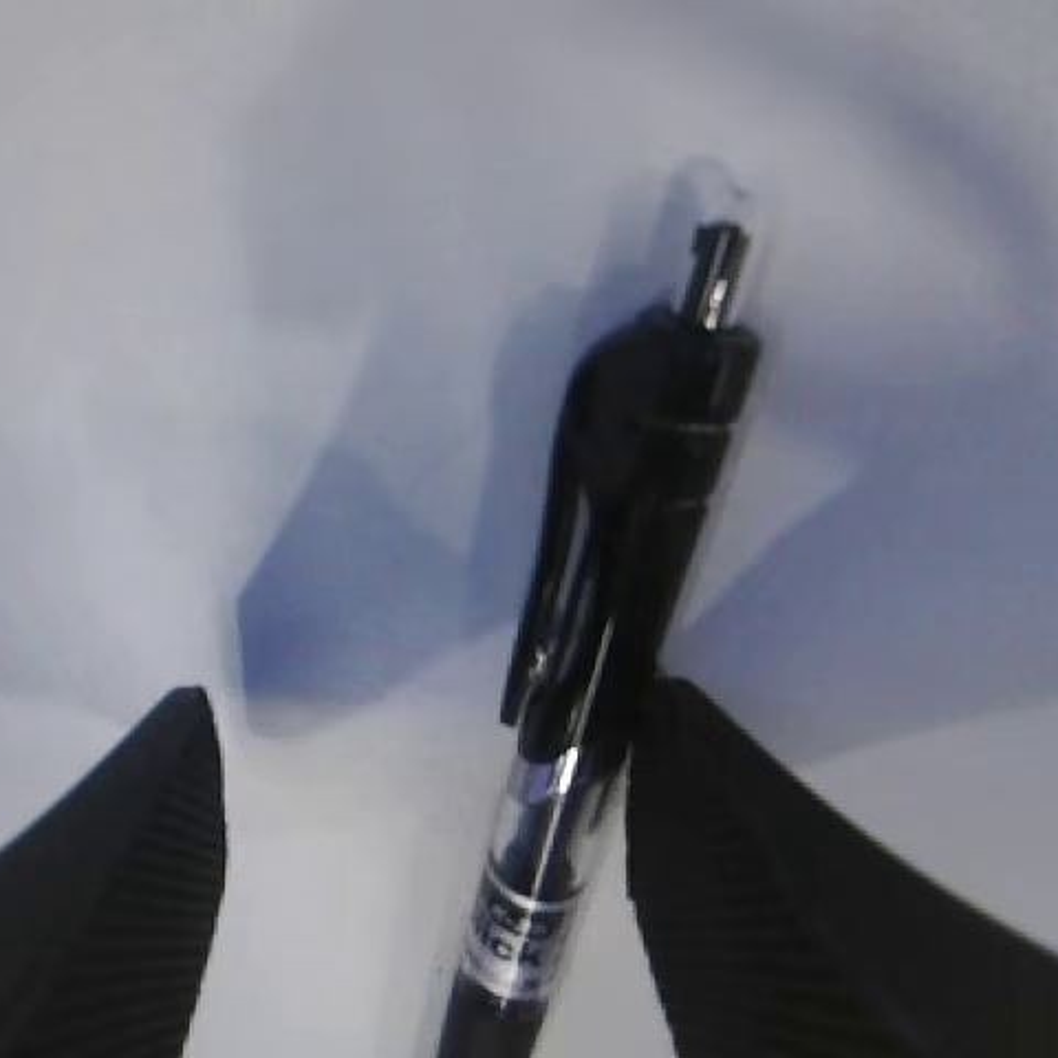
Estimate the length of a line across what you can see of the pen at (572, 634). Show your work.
Real span ~ 1.4 cm
Opposite edges: (521, 618), (656, 662)
Span in pixels = sqrt((656 - 521)**2 + (662 - 618)**2) = 142 px
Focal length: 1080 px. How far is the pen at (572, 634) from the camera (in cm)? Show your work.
Depth = focal length * real span / span in pixels = 1080 * 1.4 / 142 = 10.6 cm
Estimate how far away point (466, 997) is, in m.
0.132
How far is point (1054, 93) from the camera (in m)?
0.091
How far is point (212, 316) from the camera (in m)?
0.111
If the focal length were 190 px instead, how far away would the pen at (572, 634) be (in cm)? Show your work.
Depth = focal length * real span / span in pixels = 190 * 1.4 / 142 = 1.9 cm
